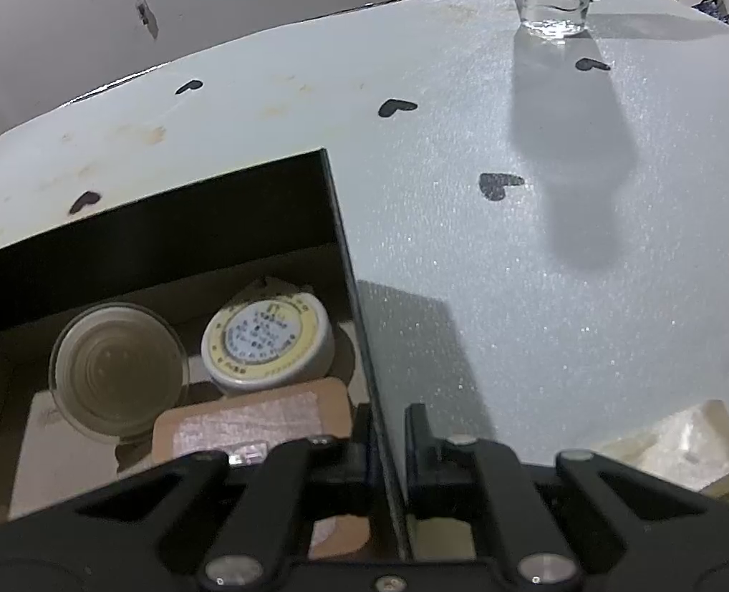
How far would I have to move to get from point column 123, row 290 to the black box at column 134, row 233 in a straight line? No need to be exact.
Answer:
3 centimetres
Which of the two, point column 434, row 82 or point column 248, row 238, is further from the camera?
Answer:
point column 434, row 82
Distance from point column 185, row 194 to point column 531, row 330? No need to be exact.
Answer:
15 centimetres
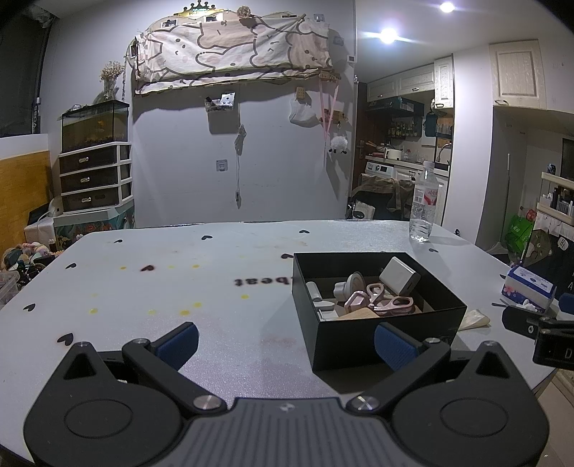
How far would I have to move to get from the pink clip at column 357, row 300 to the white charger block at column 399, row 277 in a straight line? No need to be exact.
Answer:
9 centimetres
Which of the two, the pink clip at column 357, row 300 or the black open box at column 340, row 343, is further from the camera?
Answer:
the pink clip
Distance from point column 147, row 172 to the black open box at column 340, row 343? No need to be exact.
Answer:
128 centimetres
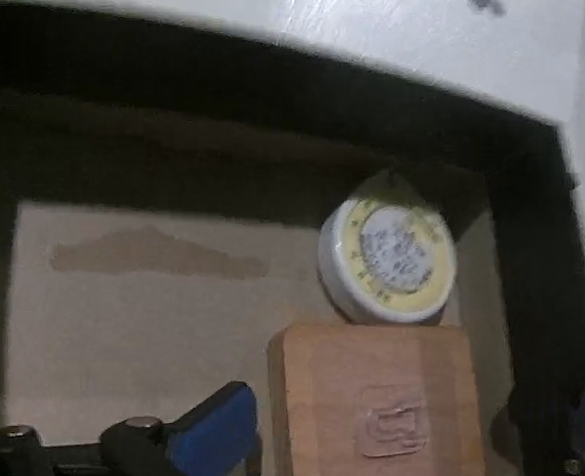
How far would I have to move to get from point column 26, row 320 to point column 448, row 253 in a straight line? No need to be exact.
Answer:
15 centimetres
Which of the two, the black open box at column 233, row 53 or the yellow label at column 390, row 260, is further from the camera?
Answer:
the yellow label
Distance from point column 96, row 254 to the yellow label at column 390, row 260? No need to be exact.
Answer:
10 centimetres
